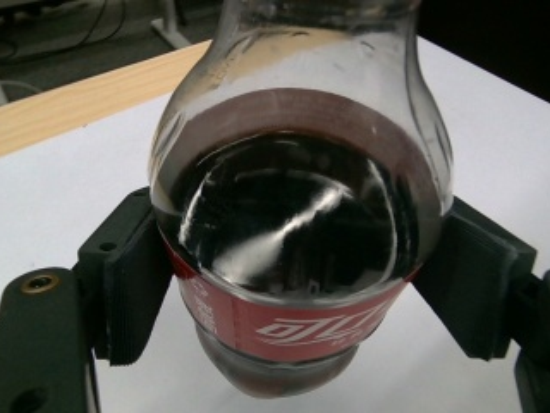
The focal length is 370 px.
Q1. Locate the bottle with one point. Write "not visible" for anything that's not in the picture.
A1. <301, 233>

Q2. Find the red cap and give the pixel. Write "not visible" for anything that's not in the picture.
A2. not visible

